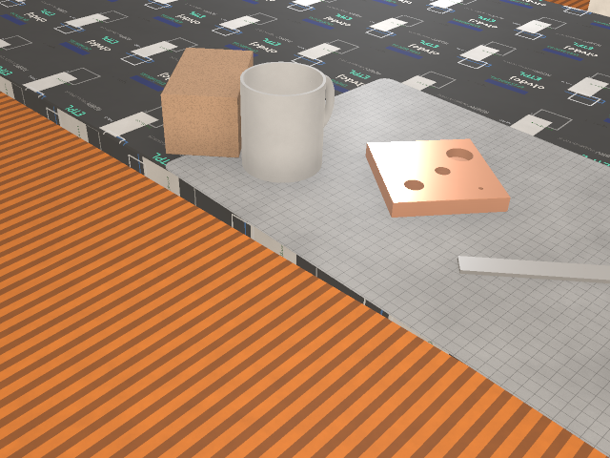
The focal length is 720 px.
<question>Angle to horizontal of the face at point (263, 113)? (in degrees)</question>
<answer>approx. 90°</answer>
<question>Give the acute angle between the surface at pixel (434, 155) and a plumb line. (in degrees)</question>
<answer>approx. 90°</answer>
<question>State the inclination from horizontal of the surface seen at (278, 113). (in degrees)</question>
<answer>approx. 90°</answer>
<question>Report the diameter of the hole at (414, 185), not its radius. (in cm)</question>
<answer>approx. 2.1 centimeters</answer>
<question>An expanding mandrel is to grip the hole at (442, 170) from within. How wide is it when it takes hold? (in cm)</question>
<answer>approx. 1.7 centimeters</answer>
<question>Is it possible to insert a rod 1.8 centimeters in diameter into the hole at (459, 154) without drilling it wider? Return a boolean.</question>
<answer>true</answer>
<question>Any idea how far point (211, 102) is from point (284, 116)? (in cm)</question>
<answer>approx. 9.8 centimeters</answer>
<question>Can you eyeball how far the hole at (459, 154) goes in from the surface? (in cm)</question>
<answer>approx. 1.2 centimeters</answer>
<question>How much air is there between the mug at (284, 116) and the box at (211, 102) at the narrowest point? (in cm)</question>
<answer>approx. 0.5 centimeters</answer>
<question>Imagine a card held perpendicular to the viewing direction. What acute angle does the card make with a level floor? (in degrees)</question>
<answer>approx. 55°</answer>
